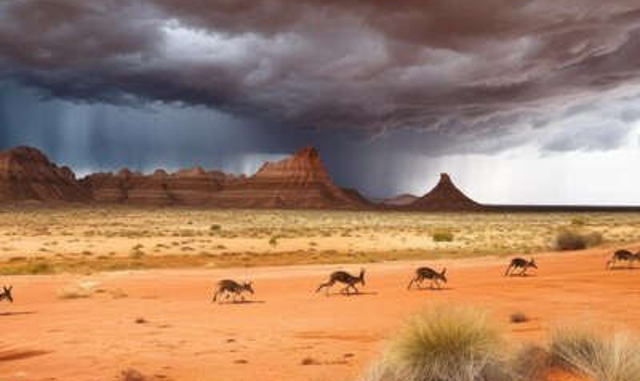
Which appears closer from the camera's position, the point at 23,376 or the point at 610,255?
the point at 23,376

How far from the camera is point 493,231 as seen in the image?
221 ft

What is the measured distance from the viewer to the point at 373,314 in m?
14.1

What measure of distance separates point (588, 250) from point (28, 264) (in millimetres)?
30291

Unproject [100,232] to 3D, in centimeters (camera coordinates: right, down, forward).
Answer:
(-2243, 438, 6235)

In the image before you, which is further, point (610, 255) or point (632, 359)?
point (610, 255)

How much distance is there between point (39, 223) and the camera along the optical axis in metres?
79.6

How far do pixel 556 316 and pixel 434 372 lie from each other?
673 cm

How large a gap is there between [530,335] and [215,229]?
62929 mm

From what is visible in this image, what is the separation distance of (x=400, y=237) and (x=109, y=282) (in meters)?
37.8

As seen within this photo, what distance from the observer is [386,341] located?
22.0ft

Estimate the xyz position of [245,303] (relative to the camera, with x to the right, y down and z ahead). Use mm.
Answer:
(-2129, 3259, 17369)

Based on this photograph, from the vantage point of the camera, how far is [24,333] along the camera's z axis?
12678 millimetres

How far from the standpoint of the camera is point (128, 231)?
65263 mm

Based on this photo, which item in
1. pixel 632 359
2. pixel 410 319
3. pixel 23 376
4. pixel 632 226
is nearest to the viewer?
pixel 632 359

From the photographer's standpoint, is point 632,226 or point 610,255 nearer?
point 610,255

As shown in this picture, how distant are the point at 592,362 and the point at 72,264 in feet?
105

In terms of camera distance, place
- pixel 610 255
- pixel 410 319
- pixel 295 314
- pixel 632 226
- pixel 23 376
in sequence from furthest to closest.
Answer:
pixel 632 226 > pixel 610 255 > pixel 295 314 > pixel 23 376 > pixel 410 319

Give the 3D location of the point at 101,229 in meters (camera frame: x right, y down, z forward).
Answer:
(-24.58, 4.47, 68.83)

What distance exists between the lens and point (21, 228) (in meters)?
67.5

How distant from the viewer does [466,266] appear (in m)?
27.5

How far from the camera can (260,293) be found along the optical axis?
20.4m

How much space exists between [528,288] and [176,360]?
10.8 metres
